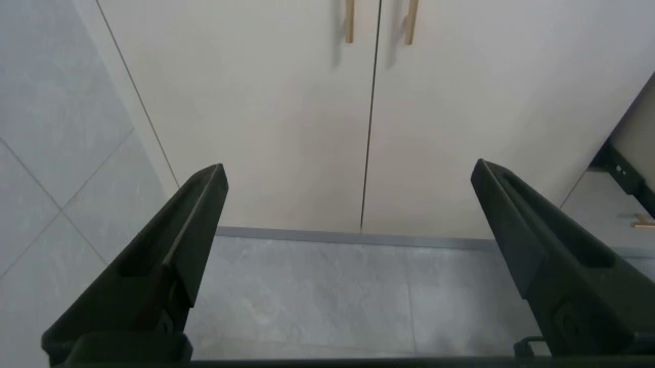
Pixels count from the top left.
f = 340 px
Q1. From this vantage point, how far off is the spot at pixel <588, 140> in centimetres? Roughly is fine.
A1. 56

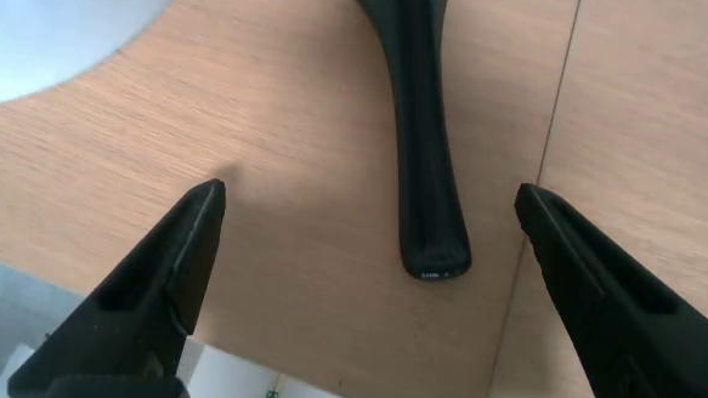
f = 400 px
Q2. From this vantage point, how far off is the spot at pixel <207, 20> in centimetres? Roughly is fine.
A2. 16

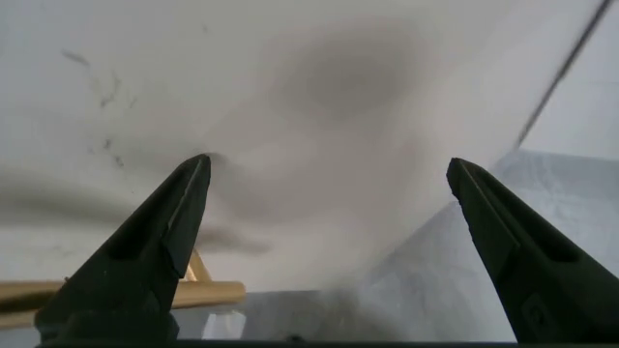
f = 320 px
Q3. From this vantage point, how far off is the spot at pixel <598, 185> in centimetres? Roughly is fine.
A3. 59

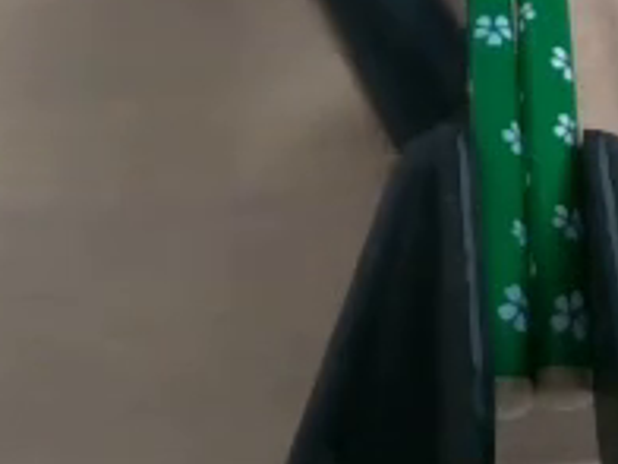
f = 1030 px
Q4. From this vantage point, how far off is the spot at pixel <36, 29> in centimetres? Roughly is fine.
A4. 19

